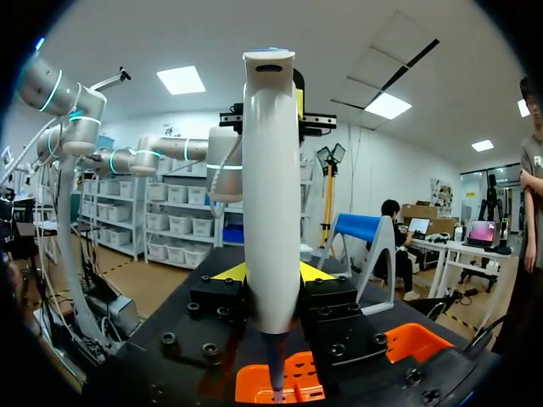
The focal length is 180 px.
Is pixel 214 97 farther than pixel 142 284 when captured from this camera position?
Yes

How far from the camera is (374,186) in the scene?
9.696ft

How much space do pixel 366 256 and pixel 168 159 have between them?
11.805 ft

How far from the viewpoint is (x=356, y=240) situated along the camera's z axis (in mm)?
2861

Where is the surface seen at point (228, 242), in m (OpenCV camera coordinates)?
(-0.580, 0.536, 2.136)

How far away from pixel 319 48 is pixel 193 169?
2.153m

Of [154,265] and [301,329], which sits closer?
[301,329]

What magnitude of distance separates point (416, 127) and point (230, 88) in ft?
11.017

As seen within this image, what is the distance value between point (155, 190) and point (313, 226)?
2.425 meters

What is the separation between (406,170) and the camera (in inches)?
119.41

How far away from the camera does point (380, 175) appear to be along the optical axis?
2974 millimetres

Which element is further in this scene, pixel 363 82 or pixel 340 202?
pixel 340 202

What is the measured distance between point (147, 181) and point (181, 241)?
3.488 ft

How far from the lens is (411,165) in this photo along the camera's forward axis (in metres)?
3.049

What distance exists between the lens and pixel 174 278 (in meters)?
1.852

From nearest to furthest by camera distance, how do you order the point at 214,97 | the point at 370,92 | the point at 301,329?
the point at 301,329 < the point at 370,92 < the point at 214,97

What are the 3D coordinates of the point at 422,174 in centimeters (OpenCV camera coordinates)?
(337.5, -56.9, 307.2)

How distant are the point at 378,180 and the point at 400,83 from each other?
6.180ft

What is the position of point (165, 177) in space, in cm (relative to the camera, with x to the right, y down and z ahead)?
(-184.0, -35.7, 257.4)

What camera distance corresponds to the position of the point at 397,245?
1584mm

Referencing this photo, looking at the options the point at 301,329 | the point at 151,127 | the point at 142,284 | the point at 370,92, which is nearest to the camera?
the point at 301,329

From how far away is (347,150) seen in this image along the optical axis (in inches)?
114.90

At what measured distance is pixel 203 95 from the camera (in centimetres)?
230.8
